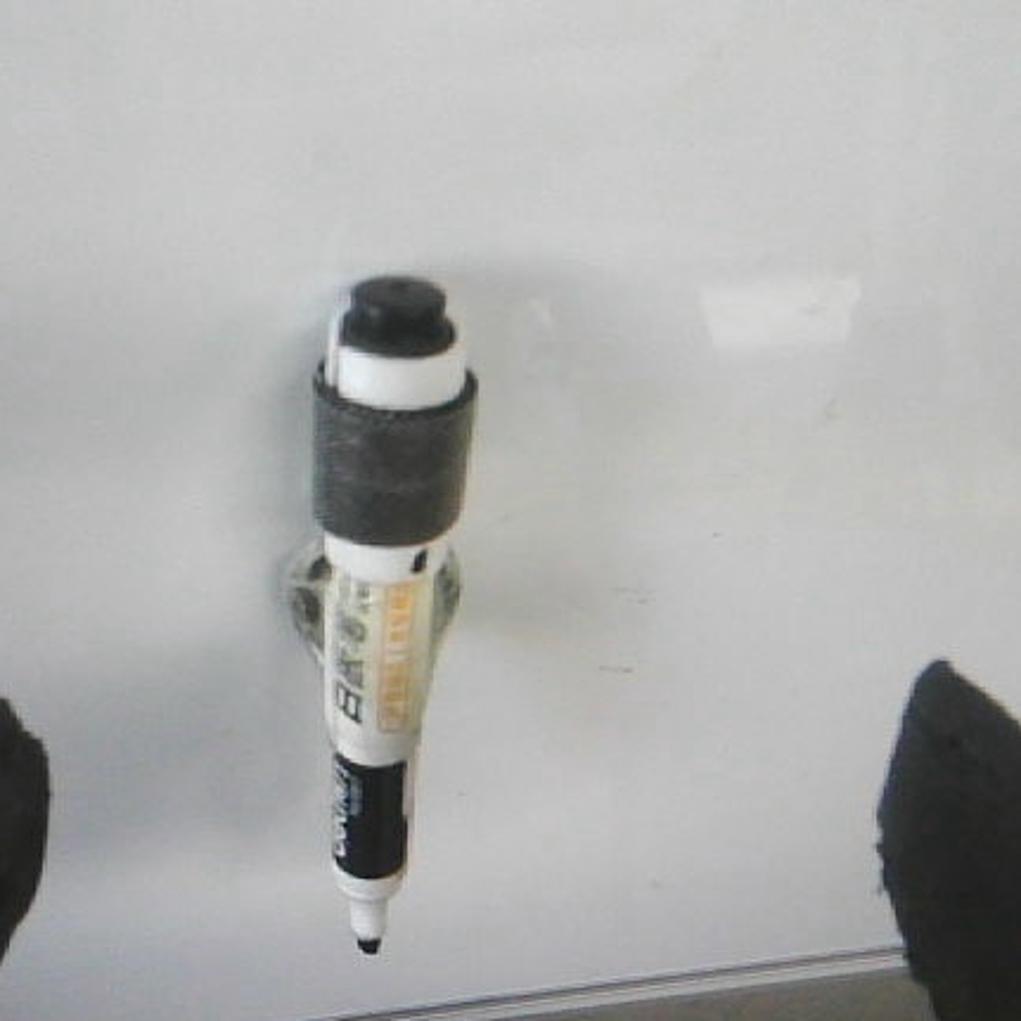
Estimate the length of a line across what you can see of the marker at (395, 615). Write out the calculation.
Physical size: about 2.1 cm
Edges: (323, 615), (448, 615)
Size in pixels = 448 - 323 = 125 px
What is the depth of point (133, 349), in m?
0.17
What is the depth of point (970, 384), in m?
0.19
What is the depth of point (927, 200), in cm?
16.4
